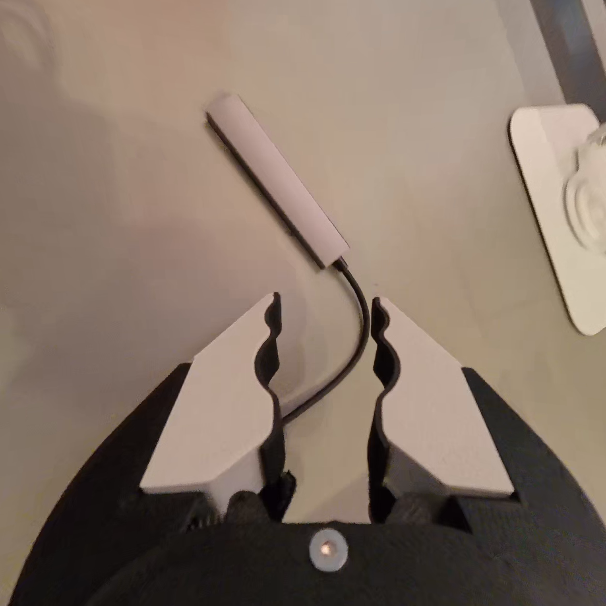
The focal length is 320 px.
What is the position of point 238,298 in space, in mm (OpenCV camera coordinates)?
(-34, -1, 178)

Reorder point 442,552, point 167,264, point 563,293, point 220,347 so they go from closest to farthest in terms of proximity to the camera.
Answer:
point 442,552
point 220,347
point 167,264
point 563,293

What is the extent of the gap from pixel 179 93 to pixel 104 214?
0.08 metres

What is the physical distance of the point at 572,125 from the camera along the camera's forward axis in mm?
336

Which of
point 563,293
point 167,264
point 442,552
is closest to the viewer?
point 442,552

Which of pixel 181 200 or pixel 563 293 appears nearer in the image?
pixel 181 200

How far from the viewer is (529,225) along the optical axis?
286 millimetres

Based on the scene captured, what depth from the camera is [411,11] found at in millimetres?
274

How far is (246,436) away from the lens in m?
0.07

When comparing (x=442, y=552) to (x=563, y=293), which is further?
(x=563, y=293)

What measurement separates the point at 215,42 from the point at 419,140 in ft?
0.49

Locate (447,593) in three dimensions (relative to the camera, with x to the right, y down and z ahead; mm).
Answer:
(21, 41, 40)

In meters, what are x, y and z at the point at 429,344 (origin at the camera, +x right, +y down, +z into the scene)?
(0.041, 0.014, 0.098)

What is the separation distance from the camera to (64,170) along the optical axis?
16.1 centimetres

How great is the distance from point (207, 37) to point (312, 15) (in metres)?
0.08

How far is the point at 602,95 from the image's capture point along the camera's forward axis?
1.256 feet

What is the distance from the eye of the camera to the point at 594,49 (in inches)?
15.46

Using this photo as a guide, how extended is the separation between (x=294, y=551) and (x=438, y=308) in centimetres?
21.1

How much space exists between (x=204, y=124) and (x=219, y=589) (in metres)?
0.21

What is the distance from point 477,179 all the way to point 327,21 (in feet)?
0.53

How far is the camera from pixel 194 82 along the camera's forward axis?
0.19 meters

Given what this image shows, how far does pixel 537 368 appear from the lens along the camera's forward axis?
25.5 centimetres
